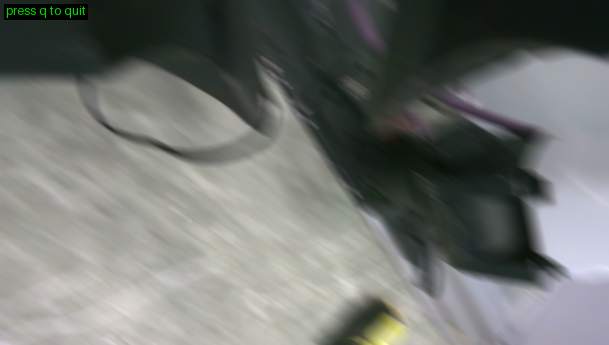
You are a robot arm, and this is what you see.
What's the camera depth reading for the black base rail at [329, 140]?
about 29.5cm
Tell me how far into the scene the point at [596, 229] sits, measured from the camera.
about 15.8cm
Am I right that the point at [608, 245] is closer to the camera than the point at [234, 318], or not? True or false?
true
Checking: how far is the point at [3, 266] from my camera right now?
about 21.4cm
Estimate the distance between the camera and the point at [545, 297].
about 44.8cm
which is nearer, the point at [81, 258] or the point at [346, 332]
the point at [81, 258]
